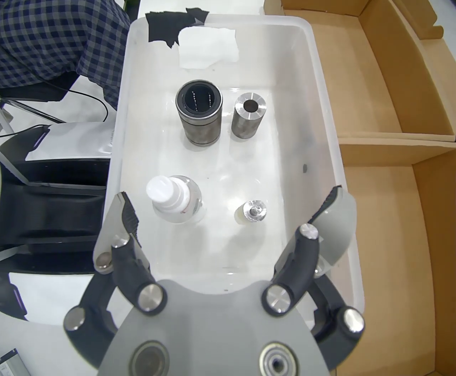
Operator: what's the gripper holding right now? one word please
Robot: nothing
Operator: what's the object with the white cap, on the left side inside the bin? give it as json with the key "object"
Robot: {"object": "bottle"}
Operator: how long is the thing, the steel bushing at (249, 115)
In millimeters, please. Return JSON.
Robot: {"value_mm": 61}
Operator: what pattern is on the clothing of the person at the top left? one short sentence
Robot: it has a dark blue checked pattern.
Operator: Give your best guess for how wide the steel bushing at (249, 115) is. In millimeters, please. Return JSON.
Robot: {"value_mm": 36}
